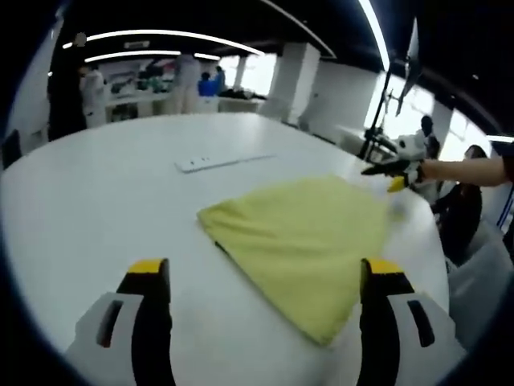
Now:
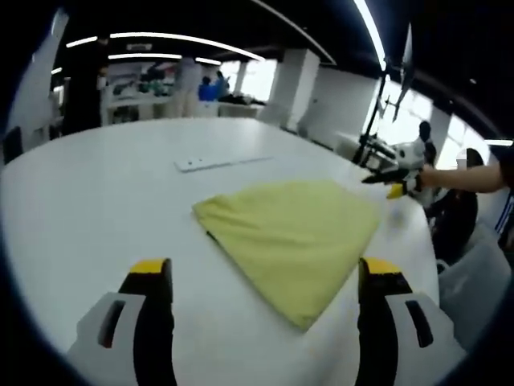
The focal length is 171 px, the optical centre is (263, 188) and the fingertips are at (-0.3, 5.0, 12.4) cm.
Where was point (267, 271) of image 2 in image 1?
[279, 281]
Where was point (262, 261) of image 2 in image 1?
[274, 272]
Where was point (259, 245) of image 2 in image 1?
[273, 256]
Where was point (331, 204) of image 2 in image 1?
[341, 204]
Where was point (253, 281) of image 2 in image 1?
[264, 291]
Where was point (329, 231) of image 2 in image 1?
[341, 233]
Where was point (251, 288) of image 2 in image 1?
[262, 299]
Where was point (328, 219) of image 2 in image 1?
[339, 220]
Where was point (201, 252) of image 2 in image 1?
[209, 262]
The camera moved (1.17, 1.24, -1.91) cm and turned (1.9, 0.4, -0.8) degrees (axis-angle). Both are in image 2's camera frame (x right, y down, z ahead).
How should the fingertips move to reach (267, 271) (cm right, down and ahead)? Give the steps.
In image 1: (279, 281)
Lens distortion: too large to triangulate
Depth ≈ 17.0 cm
Right of the camera ≈ 0.3 cm
Down from the camera ≈ 8.9 cm
Offset = (right, down, depth) − fingertips = (0.3, 8.9, 17.0) − (-0.3, 5.0, 12.4) = (0.6, 3.9, 4.6) cm
Between the fingers? no
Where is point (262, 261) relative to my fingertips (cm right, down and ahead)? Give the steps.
In image 1: (274, 272)
Lens distortion: too large to triangulate
Depth ≈ 18.0 cm
Right of the camera ≈ -0.2 cm
Down from the camera ≈ 8.2 cm
Offset = (right, down, depth) − fingertips = (-0.2, 8.2, 18.0) − (-0.3, 5.0, 12.4) = (0.1, 3.2, 5.6) cm
Between the fingers? no
